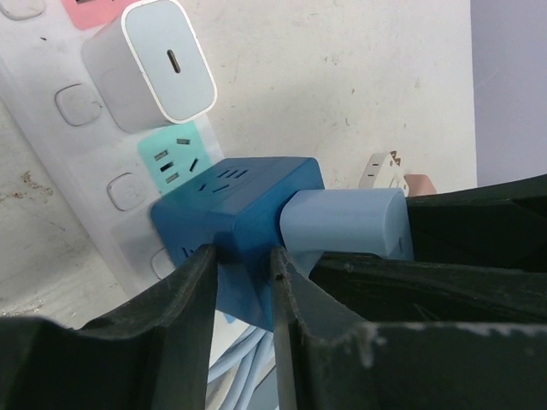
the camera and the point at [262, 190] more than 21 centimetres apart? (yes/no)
no
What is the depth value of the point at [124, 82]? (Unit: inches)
Roughly 5.4 inches.
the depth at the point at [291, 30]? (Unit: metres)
The depth is 0.274 metres.
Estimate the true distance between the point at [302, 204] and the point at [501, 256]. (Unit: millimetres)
It's about 76 millimetres.
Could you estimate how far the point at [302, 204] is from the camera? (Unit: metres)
The camera is 0.145 metres from the point at [302, 204].
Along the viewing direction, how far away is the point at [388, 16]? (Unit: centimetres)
I'd say 36.9 centimetres.
